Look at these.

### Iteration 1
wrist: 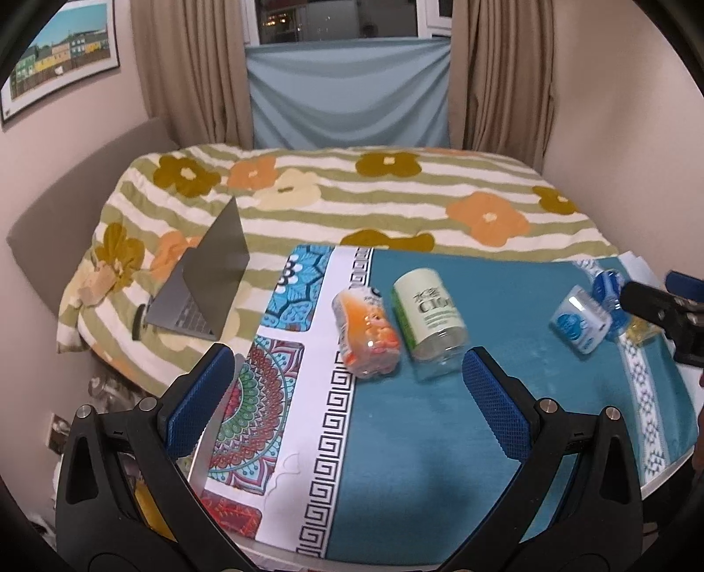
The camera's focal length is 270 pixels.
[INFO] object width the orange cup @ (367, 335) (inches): 2
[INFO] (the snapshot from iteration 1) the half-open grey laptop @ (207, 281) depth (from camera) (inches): 20

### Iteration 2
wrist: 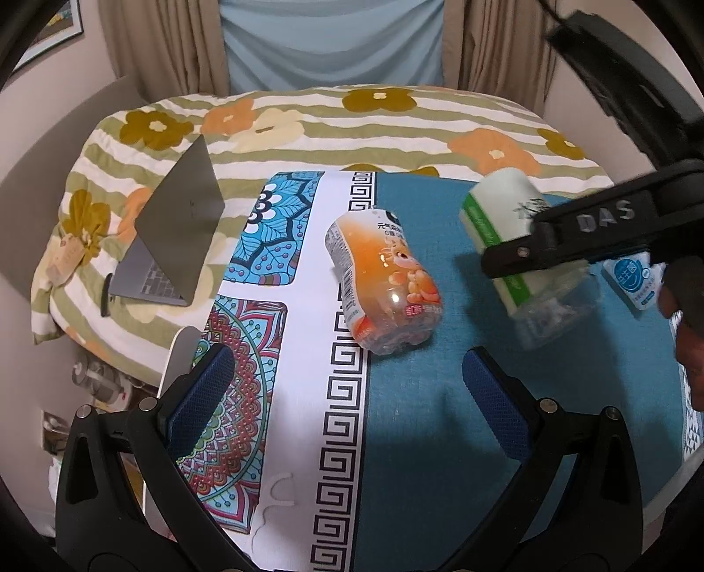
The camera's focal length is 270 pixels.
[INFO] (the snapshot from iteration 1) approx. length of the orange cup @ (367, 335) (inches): 4
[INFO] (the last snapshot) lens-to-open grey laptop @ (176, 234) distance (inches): 16
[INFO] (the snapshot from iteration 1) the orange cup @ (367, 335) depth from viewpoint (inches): 10
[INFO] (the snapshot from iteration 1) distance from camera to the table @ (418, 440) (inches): 9
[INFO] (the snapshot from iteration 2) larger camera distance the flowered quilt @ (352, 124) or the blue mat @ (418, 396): flowered quilt
